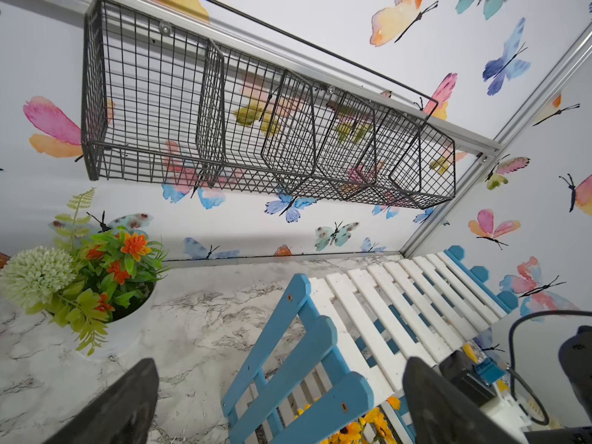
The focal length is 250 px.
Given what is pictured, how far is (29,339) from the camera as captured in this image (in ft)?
1.049

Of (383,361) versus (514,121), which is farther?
(514,121)

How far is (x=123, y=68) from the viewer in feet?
0.924

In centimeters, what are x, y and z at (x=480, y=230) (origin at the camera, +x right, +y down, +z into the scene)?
(54.8, 2.5, 79.4)

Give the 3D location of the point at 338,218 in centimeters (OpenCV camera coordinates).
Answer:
(11.3, -0.9, 69.6)

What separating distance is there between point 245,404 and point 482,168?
84.1cm

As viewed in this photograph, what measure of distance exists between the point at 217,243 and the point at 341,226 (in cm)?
35.4

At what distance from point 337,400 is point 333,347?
0.032m

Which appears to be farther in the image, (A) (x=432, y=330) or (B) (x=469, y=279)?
(B) (x=469, y=279)

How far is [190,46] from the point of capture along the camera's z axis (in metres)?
0.297

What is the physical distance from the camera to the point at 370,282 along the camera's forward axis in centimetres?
26.9

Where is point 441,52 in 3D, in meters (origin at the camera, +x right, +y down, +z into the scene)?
(0.269, -0.295, 0.492)

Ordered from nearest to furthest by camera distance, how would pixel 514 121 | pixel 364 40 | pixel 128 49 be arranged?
pixel 128 49 → pixel 364 40 → pixel 514 121

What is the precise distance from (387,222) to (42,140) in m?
0.813

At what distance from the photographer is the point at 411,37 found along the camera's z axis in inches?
17.61

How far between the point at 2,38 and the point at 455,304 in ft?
1.880

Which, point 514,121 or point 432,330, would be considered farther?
point 514,121

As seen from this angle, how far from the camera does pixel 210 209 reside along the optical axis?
0.496 meters

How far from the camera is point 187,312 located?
44.2cm

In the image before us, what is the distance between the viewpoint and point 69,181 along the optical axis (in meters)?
0.352

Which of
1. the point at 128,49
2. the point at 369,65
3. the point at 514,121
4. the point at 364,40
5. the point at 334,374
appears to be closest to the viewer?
the point at 334,374

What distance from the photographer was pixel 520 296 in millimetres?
713

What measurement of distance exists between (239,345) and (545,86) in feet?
2.981
